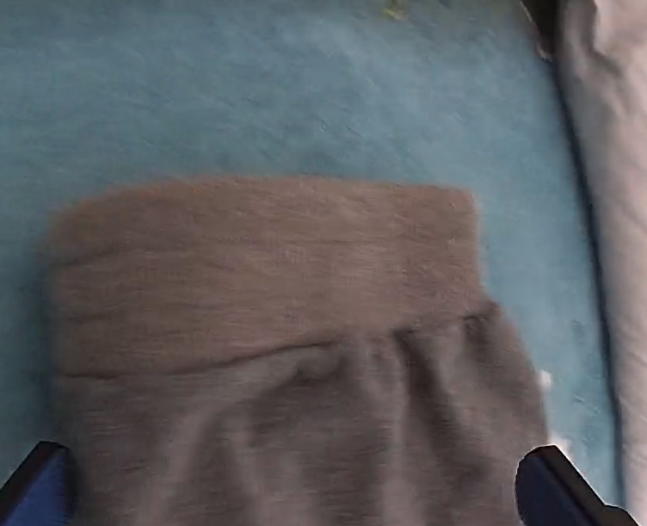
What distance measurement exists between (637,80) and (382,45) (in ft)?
0.532

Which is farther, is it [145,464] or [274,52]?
[274,52]

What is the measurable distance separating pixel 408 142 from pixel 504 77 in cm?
8.8

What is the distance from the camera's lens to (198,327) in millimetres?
101

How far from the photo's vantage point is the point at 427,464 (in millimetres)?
143

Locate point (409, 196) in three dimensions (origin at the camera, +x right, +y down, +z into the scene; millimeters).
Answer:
(23, -17, 137)

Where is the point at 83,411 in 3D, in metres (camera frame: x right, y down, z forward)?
(-0.046, 0.029, 0.093)

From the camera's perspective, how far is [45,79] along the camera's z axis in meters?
0.104

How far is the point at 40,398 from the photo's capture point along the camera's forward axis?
9.7cm

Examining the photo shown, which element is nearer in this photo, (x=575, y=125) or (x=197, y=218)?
(x=197, y=218)

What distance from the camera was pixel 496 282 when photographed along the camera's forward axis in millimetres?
206

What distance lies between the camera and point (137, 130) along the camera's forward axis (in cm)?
11.8

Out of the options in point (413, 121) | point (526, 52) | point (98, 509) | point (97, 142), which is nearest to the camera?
point (98, 509)

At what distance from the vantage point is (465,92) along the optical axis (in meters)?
0.207

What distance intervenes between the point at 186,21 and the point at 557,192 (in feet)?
0.649

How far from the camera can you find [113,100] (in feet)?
0.376

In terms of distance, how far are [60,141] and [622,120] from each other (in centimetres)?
27.2

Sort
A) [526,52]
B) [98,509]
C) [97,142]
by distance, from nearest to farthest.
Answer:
1. [98,509]
2. [97,142]
3. [526,52]

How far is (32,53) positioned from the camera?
102 mm

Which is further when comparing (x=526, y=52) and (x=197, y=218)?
(x=526, y=52)

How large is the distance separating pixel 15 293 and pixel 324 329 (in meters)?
0.069

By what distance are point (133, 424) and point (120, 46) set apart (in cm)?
8.9

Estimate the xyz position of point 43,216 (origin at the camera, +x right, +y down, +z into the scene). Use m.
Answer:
(-0.059, -0.011, 0.102)
